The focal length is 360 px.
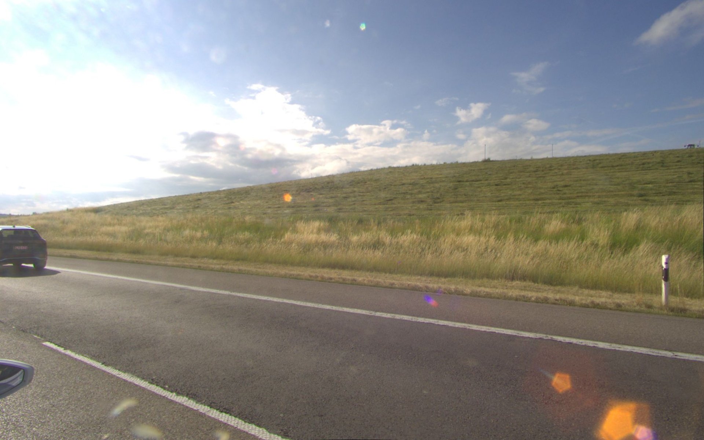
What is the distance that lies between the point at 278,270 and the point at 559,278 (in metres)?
9.03

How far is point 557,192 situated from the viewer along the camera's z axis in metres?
33.1

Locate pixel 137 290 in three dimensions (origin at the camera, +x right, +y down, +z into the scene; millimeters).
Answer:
(-5317, 1510, 8895)

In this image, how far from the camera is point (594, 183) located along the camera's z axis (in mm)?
35899

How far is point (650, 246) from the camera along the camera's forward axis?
49.4 feet

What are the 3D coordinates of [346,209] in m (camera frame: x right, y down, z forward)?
(-0.65, -1.74, 38.08)

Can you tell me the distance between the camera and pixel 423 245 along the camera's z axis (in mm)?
17544

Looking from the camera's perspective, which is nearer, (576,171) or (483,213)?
(483,213)

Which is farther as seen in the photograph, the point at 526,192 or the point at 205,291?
the point at 526,192

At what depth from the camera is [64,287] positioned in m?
9.22

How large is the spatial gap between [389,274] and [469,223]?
866cm

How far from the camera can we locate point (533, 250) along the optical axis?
15.0 metres

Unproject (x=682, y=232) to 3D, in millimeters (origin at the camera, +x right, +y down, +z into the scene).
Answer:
(14439, 236, 15759)

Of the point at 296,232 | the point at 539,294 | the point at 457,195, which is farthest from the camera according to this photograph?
the point at 457,195

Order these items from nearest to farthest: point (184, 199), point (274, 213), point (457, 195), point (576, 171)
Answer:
point (457, 195), point (274, 213), point (576, 171), point (184, 199)

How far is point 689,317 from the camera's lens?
6.51 m

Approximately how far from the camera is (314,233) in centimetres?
2492

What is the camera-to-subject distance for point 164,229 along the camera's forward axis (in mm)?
34599

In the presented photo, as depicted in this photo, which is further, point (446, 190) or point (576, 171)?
point (576, 171)

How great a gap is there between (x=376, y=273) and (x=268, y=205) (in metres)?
39.3

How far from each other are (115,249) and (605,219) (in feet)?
102

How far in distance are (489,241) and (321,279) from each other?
10.6 meters

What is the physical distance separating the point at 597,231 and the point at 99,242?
102ft
